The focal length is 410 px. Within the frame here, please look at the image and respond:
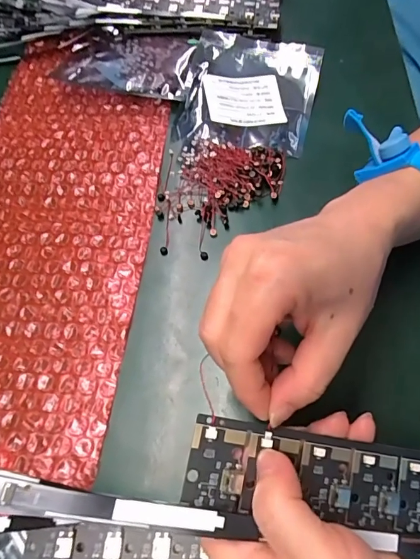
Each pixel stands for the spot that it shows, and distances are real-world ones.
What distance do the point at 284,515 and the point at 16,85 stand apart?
1.229 ft

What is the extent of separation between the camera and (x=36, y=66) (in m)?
0.36

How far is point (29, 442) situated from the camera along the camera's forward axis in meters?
0.22

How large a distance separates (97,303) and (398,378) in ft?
0.59

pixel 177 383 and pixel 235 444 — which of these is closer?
pixel 235 444

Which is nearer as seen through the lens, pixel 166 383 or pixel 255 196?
pixel 166 383

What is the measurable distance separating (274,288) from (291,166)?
178 millimetres

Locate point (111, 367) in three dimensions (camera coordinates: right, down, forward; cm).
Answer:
(-5.4, 5.0, 23.7)

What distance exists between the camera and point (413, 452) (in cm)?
16.7

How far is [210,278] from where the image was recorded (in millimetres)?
258

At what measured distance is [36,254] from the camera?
0.27m

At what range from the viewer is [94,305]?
0.830 feet

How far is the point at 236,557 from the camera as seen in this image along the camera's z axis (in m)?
0.14

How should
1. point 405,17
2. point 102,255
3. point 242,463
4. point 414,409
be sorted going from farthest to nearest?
point 405,17, point 102,255, point 414,409, point 242,463

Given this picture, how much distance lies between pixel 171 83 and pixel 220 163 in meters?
0.09

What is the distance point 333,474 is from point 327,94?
0.28m

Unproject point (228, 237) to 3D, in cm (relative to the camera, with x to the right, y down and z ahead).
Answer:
(1.3, -2.9, 27.1)

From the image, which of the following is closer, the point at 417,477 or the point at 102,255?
the point at 417,477

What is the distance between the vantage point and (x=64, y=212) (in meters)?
0.29

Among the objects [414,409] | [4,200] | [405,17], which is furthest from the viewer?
[405,17]

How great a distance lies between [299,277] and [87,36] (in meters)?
0.34

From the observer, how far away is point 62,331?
0.816 feet

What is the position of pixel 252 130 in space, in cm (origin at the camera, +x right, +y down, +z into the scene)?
(3.3, -11.1, 29.8)
